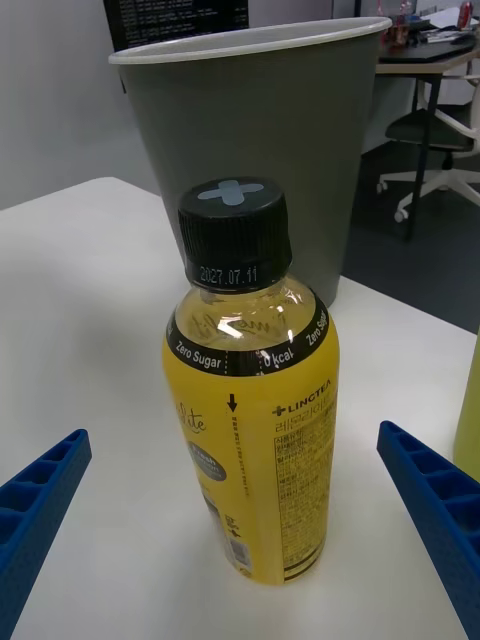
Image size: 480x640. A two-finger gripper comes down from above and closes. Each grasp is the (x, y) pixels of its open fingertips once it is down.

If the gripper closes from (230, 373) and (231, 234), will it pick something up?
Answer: Yes

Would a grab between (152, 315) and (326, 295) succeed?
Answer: Yes

